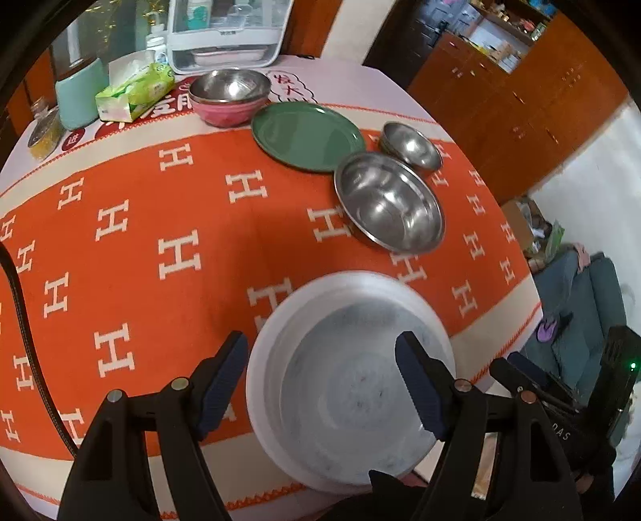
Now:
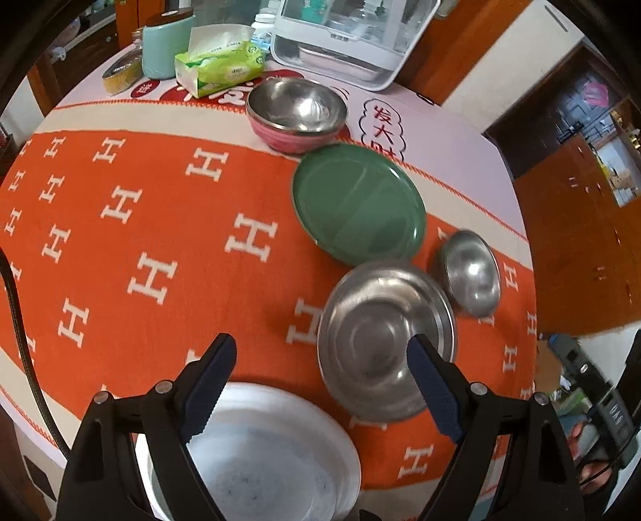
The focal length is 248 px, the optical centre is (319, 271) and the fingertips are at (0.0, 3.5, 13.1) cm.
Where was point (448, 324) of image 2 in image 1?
[418, 180]
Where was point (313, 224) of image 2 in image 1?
[286, 159]
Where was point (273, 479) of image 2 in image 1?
[384, 363]
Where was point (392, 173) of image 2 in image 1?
[318, 111]
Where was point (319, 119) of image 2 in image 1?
[250, 90]
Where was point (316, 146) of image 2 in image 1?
[256, 110]
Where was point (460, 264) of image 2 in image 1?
[400, 146]
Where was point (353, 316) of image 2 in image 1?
[352, 203]
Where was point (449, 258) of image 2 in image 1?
[391, 143]
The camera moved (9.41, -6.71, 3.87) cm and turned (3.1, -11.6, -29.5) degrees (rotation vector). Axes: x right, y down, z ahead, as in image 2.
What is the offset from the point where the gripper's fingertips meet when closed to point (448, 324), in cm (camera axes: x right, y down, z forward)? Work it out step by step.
Match in image 1: (418, 180)
Lens distortion: too large to triangulate
Depth ≈ 22.7 cm
Right of the camera ≈ 13.4 cm
Down from the camera ≈ 5.5 cm
Offset = (right, down, depth) - fingertips = (13.4, 5.5, 22.7) - (0.0, 3.5, 13.1) = (13.4, 2.0, 9.6) cm
Is that point where the fingertips would close? no
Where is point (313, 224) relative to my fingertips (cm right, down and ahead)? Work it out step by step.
Match in image 1: (286, 159)
Lens distortion: small
Without the rotation = (286, 159) rotated by (-3.1, 11.6, 29.5) degrees = (390, 184)
Disparity in x = 390 - 313 = 77 px
Pixels from centre = 390 - 319 = 71 px
Depth = (focal length * move right - pixels from centre * move ahead) / disparity = (248 * 9.41 - 71 * 3.87) / 77 = (2333.68 - 274.77) / 77 = 2058.91 / 77 = 26.7 cm
Right of the camera ≈ -0.5 cm
Down from the camera ≈ -5.0 cm
Offset = (right, down, depth) - fingertips = (-0.5, -5.0, 26.7) - (0.0, 3.5, 13.1) = (-0.5, -8.5, 13.6) cm
Is that point where the fingertips would close? no
